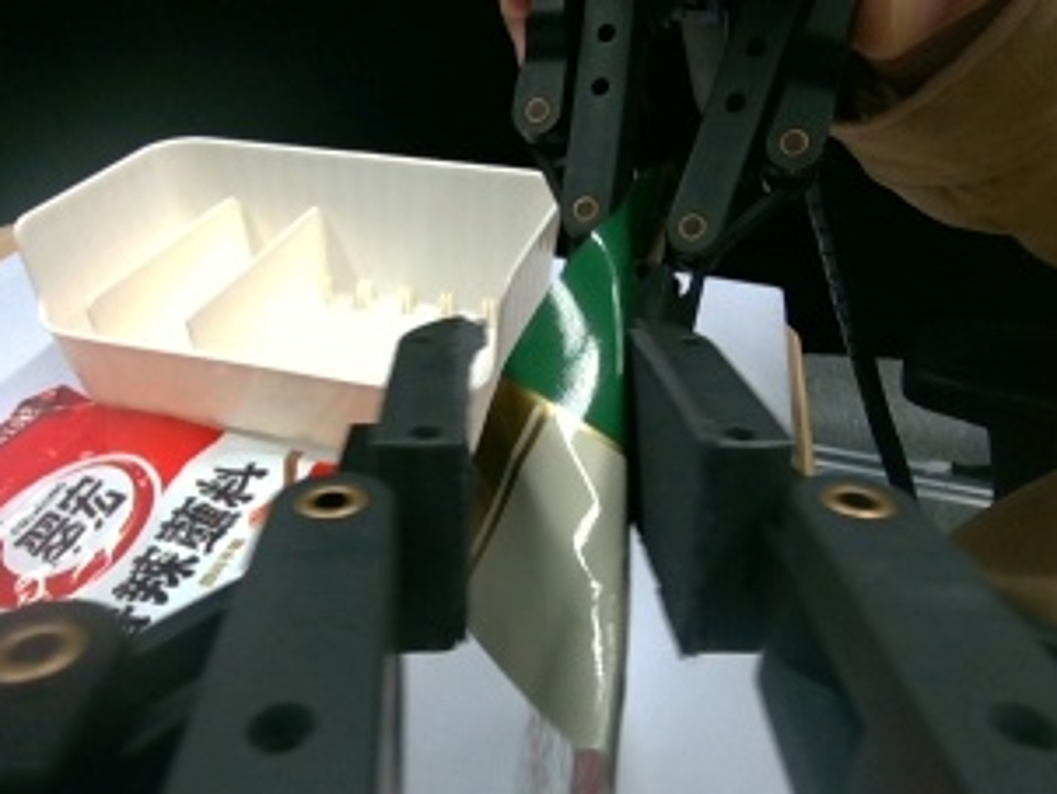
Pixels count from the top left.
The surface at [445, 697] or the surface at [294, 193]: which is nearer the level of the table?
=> the surface at [445, 697]
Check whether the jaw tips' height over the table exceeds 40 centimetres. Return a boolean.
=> false
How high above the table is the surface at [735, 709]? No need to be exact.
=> 0 centimetres
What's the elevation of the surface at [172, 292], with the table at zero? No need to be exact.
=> 5 centimetres
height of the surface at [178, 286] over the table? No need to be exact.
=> 5 centimetres
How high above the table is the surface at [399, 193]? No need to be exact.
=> 8 centimetres
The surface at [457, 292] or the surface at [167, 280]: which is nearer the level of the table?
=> the surface at [457, 292]
